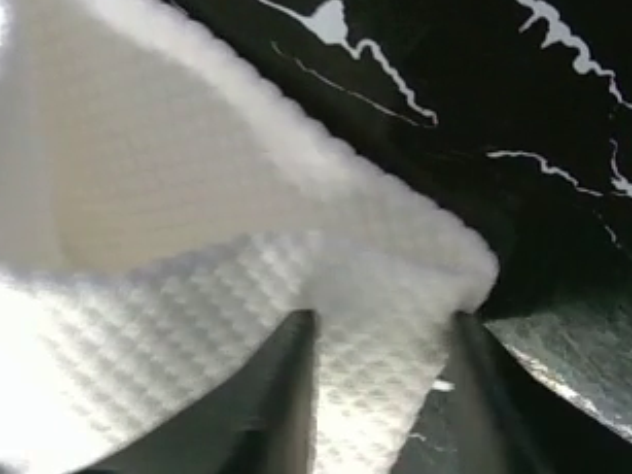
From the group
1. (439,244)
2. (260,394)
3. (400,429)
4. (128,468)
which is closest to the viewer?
(128,468)

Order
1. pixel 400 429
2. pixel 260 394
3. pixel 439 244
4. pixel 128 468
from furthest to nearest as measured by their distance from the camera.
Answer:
pixel 400 429
pixel 439 244
pixel 260 394
pixel 128 468

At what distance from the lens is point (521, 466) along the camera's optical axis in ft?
0.259

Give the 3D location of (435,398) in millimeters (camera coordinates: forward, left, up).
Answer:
(170, -25, -34)

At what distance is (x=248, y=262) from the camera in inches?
5.50

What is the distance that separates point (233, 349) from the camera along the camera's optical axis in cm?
14.7

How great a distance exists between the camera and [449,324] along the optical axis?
141mm

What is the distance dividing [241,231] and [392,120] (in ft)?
0.109

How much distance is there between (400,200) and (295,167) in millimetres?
19

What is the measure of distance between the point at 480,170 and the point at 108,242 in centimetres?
7.3

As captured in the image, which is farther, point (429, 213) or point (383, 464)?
point (383, 464)

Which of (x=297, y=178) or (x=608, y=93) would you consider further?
(x=297, y=178)

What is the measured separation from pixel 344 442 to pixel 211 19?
3.35 inches

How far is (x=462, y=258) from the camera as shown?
141 millimetres

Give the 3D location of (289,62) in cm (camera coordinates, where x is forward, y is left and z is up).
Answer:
(14.5, 0.5, 3.1)

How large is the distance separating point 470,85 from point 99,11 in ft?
0.225

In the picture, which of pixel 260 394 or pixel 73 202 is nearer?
pixel 260 394

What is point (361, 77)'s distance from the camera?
0.138 m

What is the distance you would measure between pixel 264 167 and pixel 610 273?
6.3 cm

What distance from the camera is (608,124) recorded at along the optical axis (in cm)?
12.0

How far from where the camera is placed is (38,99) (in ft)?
0.496

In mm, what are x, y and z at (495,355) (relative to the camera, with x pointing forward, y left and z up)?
(117, -26, -17)

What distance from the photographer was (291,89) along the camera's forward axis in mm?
147
